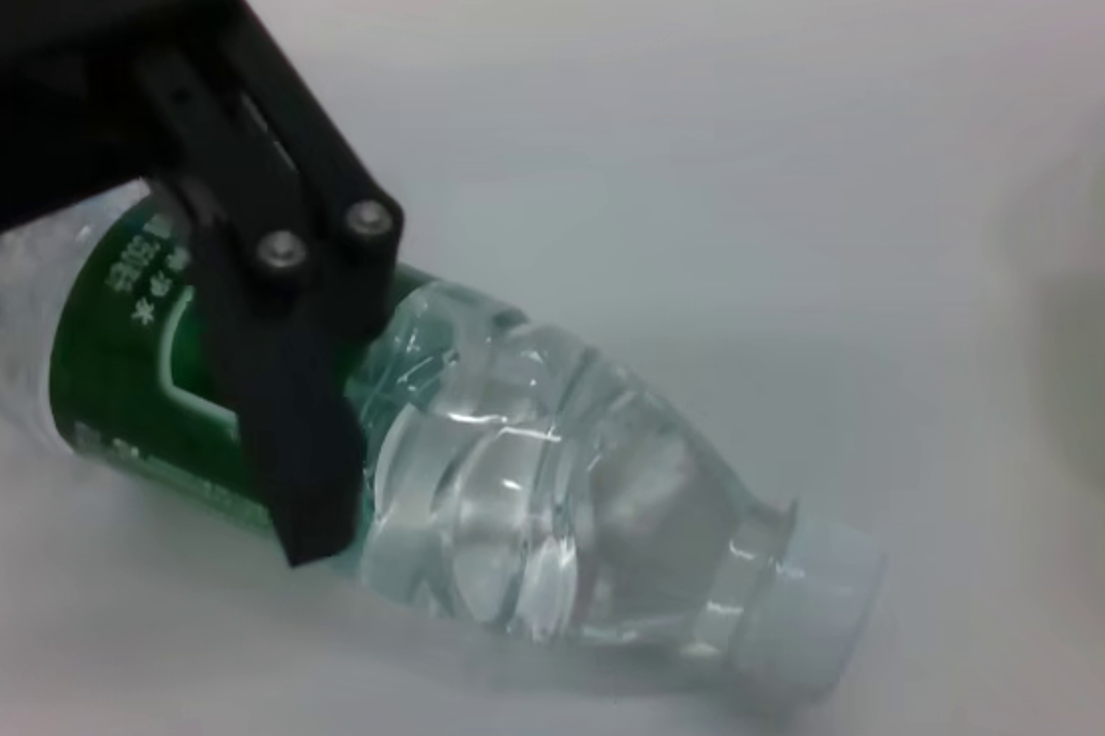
1. In the real world, how wide is the white cap?
A) 6 cm B) 3 cm C) 2 cm D) 12 cm
C
2. How far away from the viewer does the white cap sit?
A) 11 cm B) 21 cm C) 6 cm
B
3. Along the viewing direction, how far away is the bottle at <549, 507>?
A) 21 cm B) 13 cm
A
